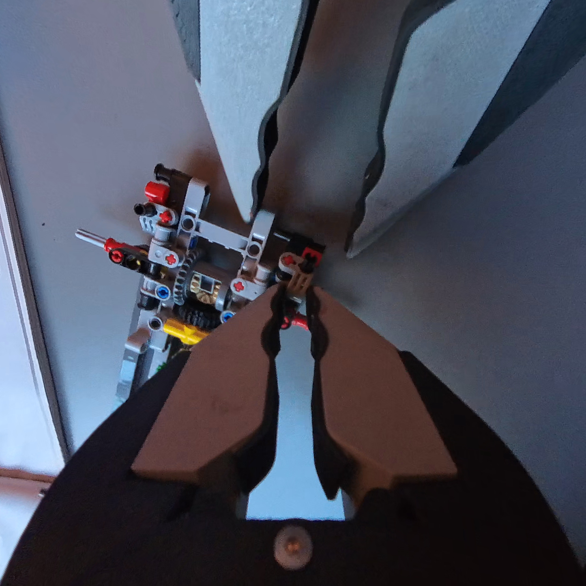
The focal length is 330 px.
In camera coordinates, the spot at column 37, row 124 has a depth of 17.2 centimeters.
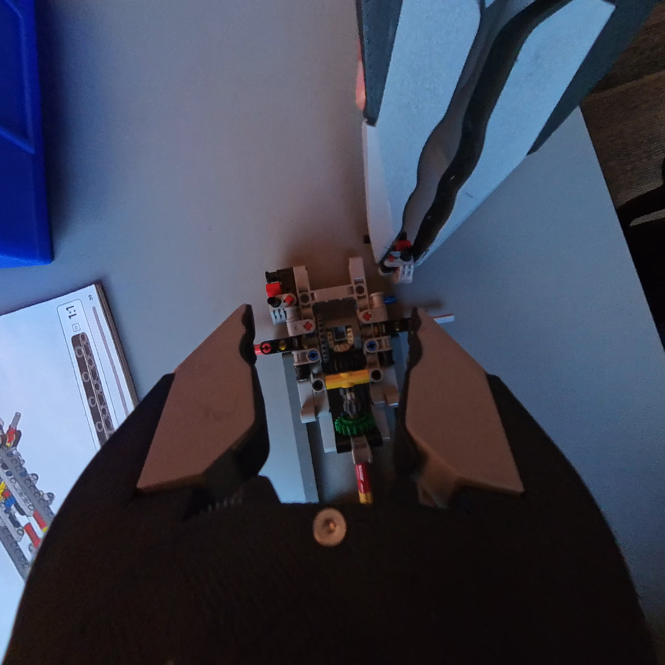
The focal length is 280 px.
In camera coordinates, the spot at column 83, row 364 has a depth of 17.7 centimeters.
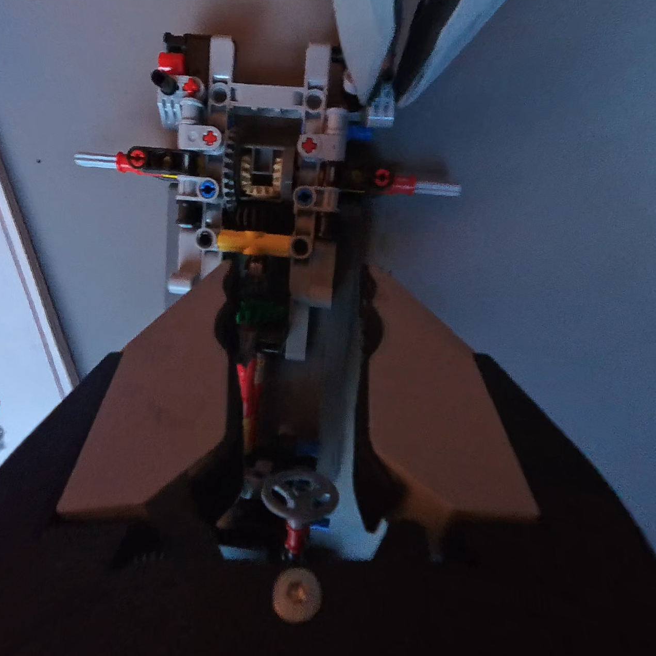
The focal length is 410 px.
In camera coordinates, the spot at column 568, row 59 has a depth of 14.1 centimeters.
